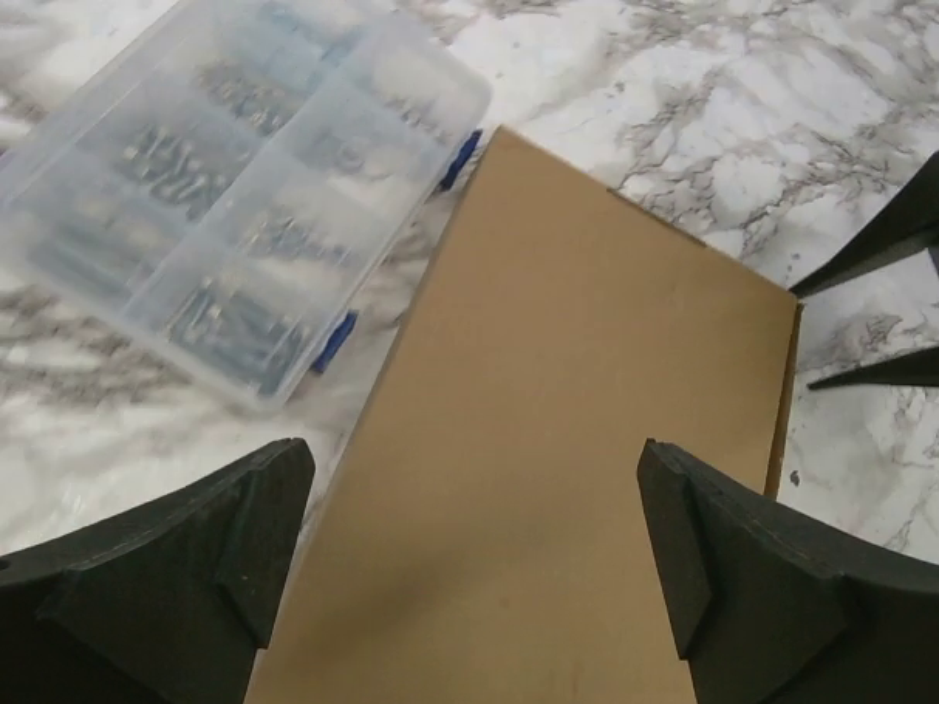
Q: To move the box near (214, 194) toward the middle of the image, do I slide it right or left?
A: right
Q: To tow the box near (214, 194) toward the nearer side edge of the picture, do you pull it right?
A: no
